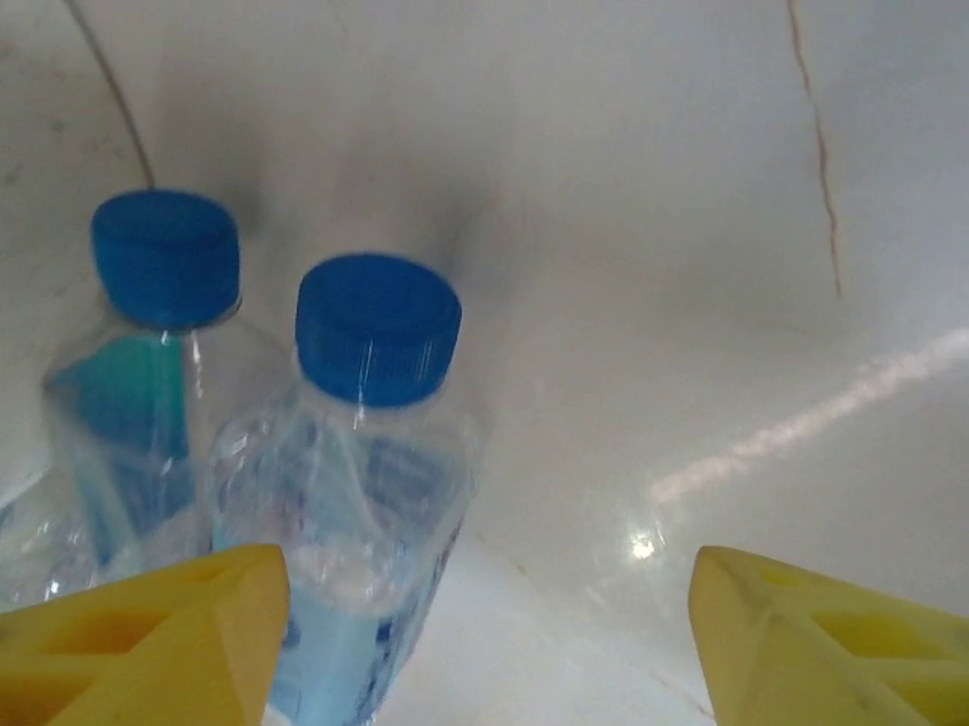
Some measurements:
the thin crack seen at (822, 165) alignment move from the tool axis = Right by 5.6 centimetres, up by 5.7 centimetres
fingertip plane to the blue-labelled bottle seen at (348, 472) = 3.2 centimetres
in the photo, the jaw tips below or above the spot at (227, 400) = Below
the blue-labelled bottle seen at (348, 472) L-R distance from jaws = Left by 2.9 centimetres
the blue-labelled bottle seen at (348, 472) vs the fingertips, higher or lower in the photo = Higher
